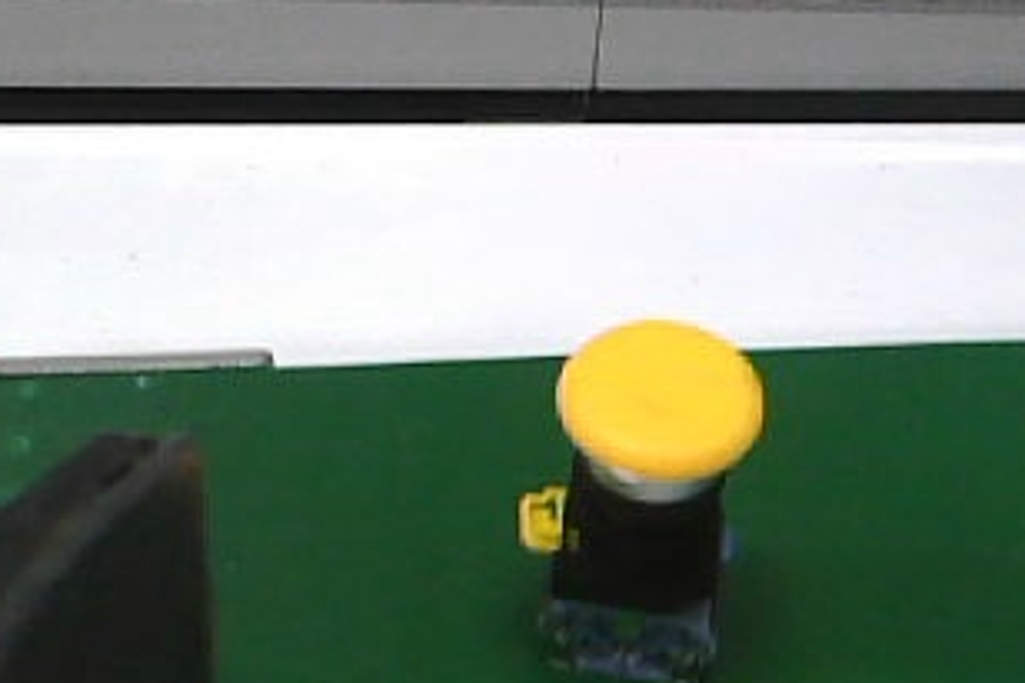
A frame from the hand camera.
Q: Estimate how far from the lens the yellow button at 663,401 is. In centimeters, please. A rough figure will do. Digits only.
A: 31
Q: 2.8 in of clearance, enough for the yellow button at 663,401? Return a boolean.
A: True
